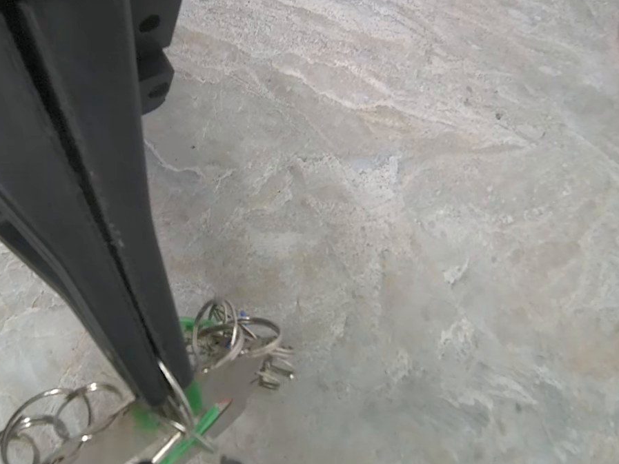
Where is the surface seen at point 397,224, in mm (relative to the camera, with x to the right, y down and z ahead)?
(52, -5, 332)

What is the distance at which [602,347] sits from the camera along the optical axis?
364 millimetres

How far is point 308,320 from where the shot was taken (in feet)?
0.921

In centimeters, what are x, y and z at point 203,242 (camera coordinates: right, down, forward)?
(-6.4, 0.6, 26.9)

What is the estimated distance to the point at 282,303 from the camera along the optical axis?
0.277 metres

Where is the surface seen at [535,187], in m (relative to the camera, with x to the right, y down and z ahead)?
(0.157, -0.031, 0.395)

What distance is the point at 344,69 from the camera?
14.34 inches

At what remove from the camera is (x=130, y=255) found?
0.284 ft

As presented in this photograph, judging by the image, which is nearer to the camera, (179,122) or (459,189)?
(179,122)

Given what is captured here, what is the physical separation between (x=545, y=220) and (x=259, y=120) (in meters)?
0.217

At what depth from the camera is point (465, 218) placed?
1.170 feet

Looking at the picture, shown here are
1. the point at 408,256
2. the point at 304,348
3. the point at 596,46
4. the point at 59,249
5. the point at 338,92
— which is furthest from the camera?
the point at 596,46

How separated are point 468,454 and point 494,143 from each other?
21.1 cm

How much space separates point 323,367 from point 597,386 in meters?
0.184

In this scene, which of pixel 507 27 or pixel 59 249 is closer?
pixel 59 249

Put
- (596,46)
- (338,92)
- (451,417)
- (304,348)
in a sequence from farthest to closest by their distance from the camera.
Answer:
(596,46) > (338,92) > (451,417) > (304,348)

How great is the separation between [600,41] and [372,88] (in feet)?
0.832

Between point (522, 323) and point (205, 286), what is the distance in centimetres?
20.8

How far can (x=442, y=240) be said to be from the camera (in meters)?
0.342

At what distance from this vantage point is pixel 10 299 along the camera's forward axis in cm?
21.3

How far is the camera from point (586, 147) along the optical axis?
43.4 centimetres

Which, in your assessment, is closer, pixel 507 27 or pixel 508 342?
pixel 508 342

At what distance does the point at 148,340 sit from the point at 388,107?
0.309m
